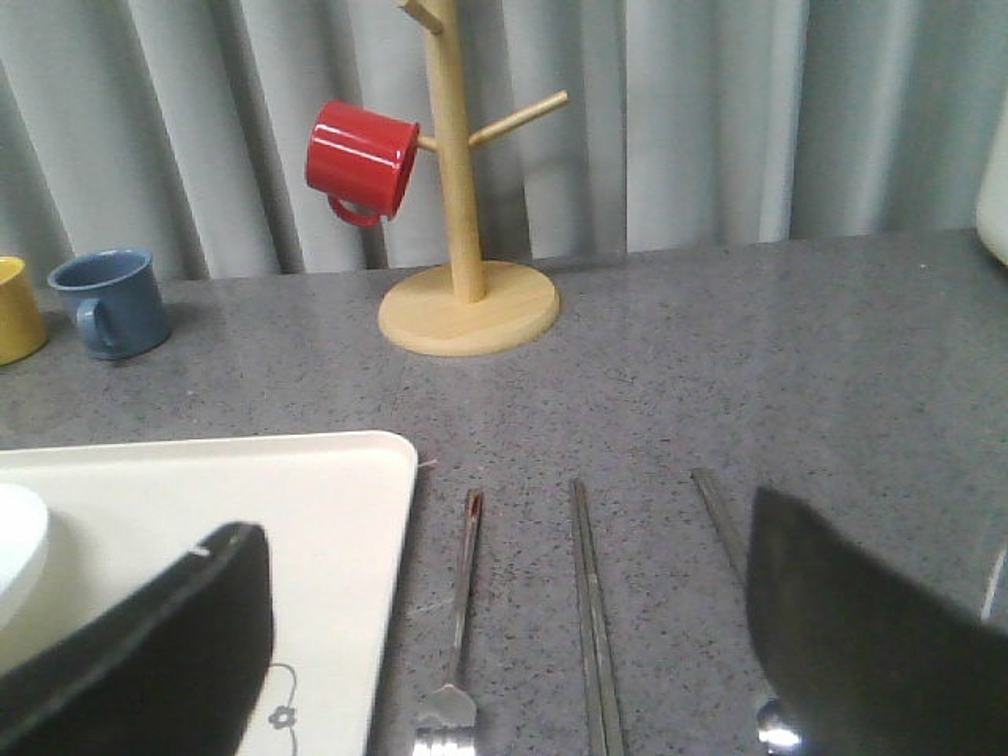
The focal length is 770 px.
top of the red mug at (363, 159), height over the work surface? It reaches 0.167 meters.
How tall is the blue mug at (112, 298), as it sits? It stands 0.066 meters high.
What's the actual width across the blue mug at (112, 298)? About 0.065 meters, judging by the image.
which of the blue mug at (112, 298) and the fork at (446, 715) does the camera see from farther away The farther one is the blue mug.
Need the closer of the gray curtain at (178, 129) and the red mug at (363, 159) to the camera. Should be the red mug.
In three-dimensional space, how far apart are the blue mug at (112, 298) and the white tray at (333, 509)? Roughly 0.278 meters in a straight line.
